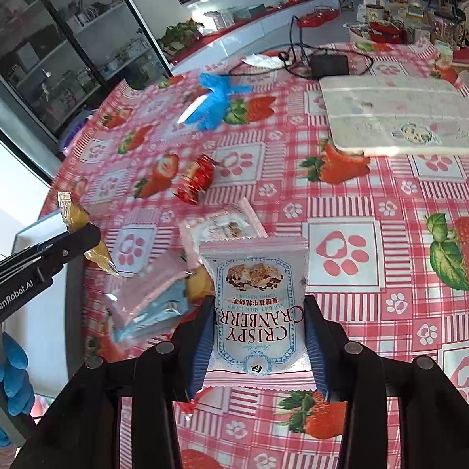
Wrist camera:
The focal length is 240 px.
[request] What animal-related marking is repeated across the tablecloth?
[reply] Paw prints are repeated across the tablecloth.
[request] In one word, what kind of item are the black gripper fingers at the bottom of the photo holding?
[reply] Packet
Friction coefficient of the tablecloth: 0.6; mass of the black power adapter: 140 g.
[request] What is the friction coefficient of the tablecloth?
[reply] The friction coefficient of the tablecloth is 0.6.
[request] For this image, determine the depth of the strawberry tablecloth at (376,245). Measure in cm.
[reply] 20
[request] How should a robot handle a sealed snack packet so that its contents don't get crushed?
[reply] It should grip the packet gently by its edges and avoid squeezing the middle.
